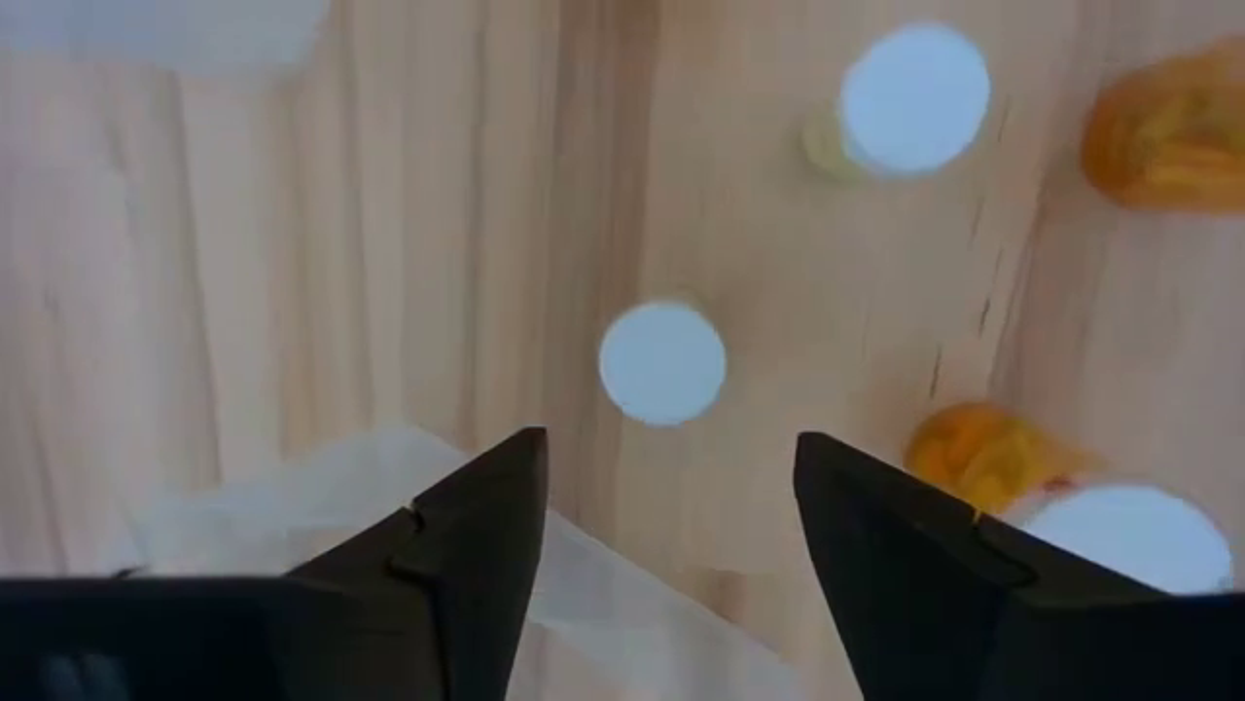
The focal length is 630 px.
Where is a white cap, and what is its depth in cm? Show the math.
Location: (664, 351)
Edge pixels: (600, 364), (724, 364)
Size in the image = 724 - 600 = 124 px
Actual size ~ 2.6 cm
Distance from the camera = focal length * actual size / size in the image = 630 * 2.6 / 124 = 13.2 cm
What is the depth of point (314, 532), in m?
0.218
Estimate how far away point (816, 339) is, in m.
0.190
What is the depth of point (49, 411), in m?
0.217
